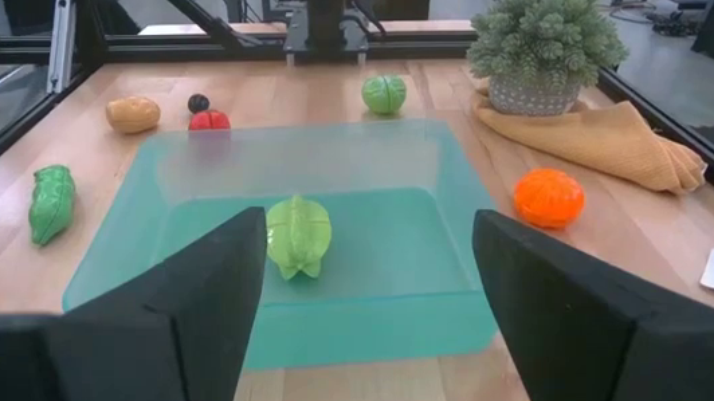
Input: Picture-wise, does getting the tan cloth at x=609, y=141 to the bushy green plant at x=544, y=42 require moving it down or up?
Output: up
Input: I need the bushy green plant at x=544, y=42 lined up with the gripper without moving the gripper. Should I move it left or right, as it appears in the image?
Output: left
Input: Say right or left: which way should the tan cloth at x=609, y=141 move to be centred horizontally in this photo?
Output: left
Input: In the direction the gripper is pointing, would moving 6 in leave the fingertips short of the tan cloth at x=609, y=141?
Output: yes
